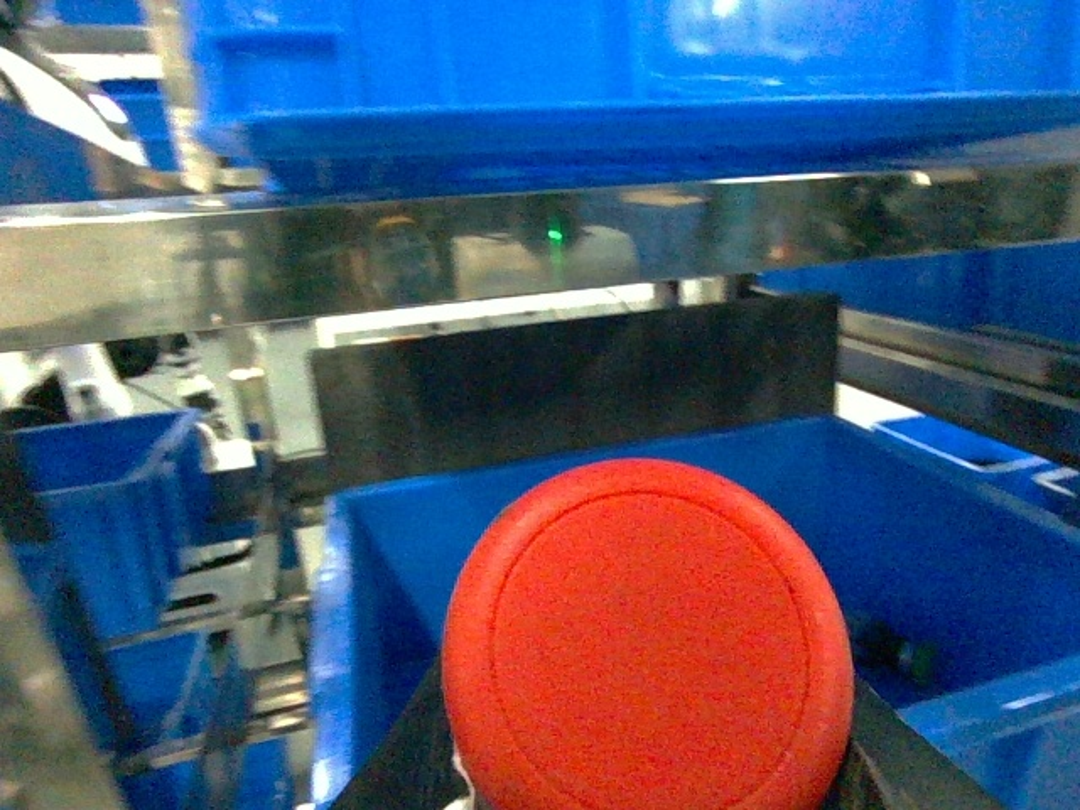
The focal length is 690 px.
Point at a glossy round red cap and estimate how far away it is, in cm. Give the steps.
Pixel: (650, 638)
Edges: (444, 634), (847, 634)
Size in pixels = 847 - 444 = 403 px
Actual size ≈ 4.0 cm
Depth = focal length * actual size / size in pixels = 690 * 4.0 / 403 = 6.8 cm
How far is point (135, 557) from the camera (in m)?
0.660
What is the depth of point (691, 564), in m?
0.067
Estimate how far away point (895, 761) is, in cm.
6.3
